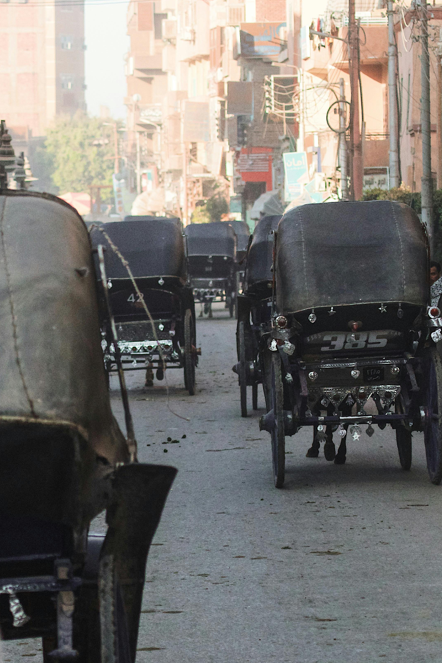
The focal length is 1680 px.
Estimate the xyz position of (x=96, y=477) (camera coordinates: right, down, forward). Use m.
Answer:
(-0.38, 0.44, 5.05)

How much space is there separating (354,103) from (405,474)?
3815 cm

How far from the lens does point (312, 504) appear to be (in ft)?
44.7

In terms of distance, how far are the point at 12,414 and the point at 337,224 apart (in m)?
10.7

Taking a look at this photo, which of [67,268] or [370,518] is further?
[370,518]

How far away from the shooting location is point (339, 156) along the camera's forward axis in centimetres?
6380

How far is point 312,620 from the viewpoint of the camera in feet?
29.3

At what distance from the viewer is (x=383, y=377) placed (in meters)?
14.9

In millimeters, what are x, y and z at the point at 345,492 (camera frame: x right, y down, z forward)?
(1065, 1378, 14393)

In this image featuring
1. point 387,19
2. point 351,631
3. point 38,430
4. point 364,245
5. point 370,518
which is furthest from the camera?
point 387,19

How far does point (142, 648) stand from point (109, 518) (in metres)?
3.41

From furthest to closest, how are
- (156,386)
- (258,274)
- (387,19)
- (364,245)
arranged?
1. (387,19)
2. (156,386)
3. (258,274)
4. (364,245)

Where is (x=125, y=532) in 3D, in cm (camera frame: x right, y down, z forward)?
(-29, 61, 510)

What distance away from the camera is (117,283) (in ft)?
80.6

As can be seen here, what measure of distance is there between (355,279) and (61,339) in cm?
1011

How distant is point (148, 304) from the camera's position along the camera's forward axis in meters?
25.2

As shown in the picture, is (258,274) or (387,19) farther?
(387,19)

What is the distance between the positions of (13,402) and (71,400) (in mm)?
176

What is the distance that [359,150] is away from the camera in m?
57.1

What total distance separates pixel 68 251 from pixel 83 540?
0.93 meters

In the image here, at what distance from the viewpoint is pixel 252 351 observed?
814 inches

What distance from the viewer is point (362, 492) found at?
47.1 feet

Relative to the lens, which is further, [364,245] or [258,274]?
[258,274]
